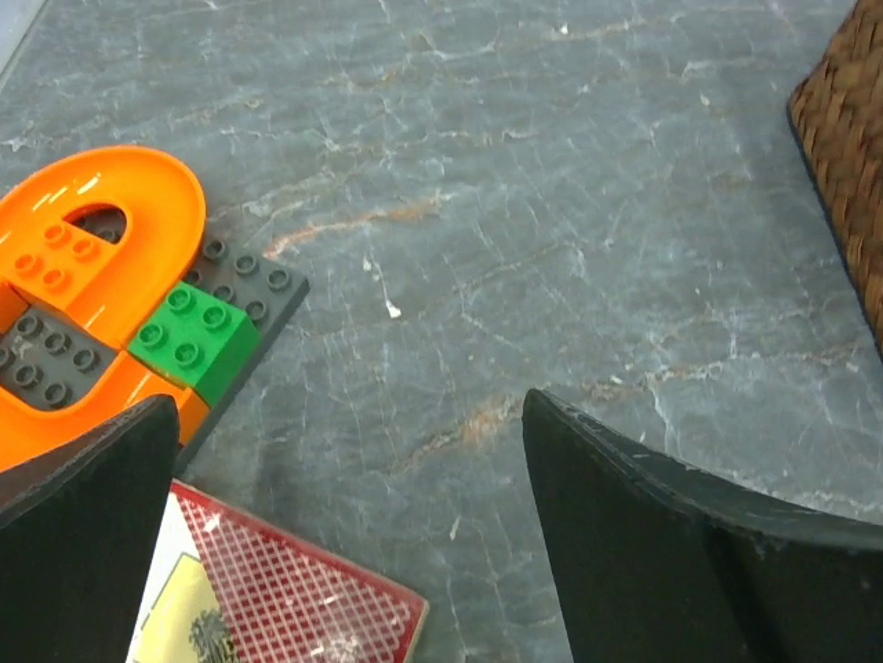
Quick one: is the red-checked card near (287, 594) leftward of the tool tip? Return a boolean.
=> true
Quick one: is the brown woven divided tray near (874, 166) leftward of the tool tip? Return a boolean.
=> false
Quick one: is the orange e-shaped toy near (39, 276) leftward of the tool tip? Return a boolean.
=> true
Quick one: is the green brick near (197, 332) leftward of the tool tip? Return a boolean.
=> true
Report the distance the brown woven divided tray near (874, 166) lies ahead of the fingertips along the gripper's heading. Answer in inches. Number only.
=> 3.7
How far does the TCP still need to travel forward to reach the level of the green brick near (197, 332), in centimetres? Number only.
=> 5.1
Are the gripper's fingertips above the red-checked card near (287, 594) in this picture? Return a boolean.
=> true
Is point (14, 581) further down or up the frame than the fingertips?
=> down
